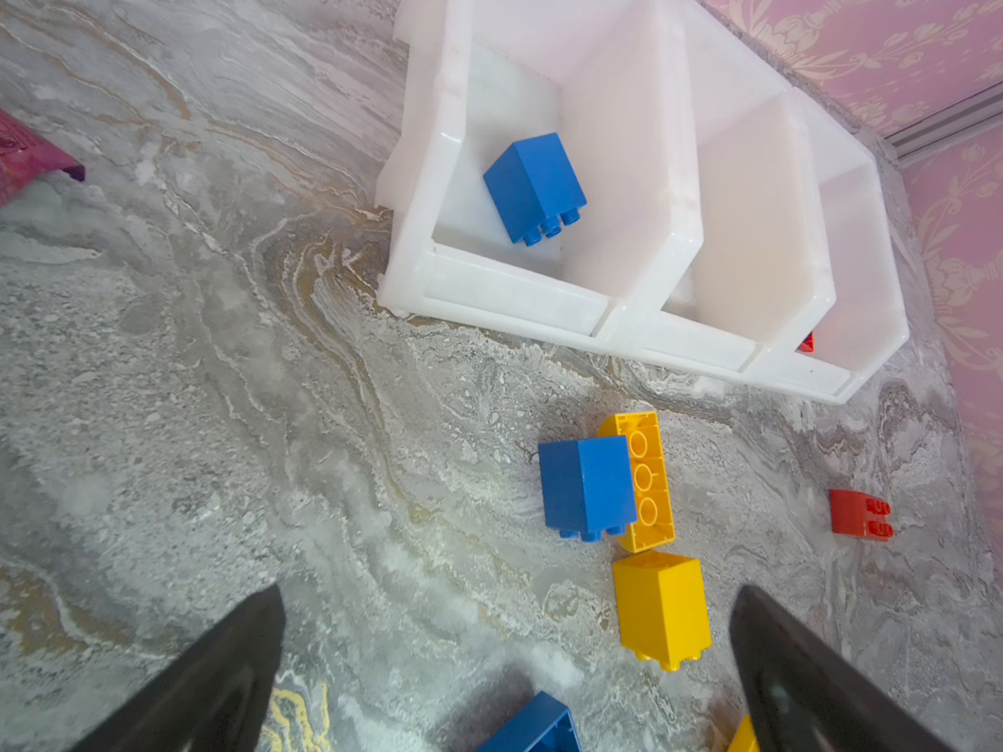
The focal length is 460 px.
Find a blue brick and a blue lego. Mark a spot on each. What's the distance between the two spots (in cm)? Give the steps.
Blue brick: pixel (583, 468), depth ~ 21.0 cm
Blue lego: pixel (533, 181), depth ~ 22.5 cm
Gap across the image ~ 12.9 cm
Depth gap = 22.5 - 21.0 = 1.5 cm
Distance = sqrt(gap across the image**2 + depth gap**2) = sqrt(12.9**2 + 1.5**2) = 13.0 cm
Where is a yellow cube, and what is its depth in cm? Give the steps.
Position in the image: (656, 580)
Opposite edges: (618, 617), (706, 604)
Span in the image = sqrt((706 - 618)**2 + (617 - 604)**2) = 89 px
True span ~ 4.4 cm
Depth = focal length * true span / span in the image = 460 * 4.4 / 89 = 22.7 cm
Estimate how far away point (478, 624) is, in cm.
20.3
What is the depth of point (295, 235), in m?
0.19
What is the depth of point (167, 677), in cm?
7.0
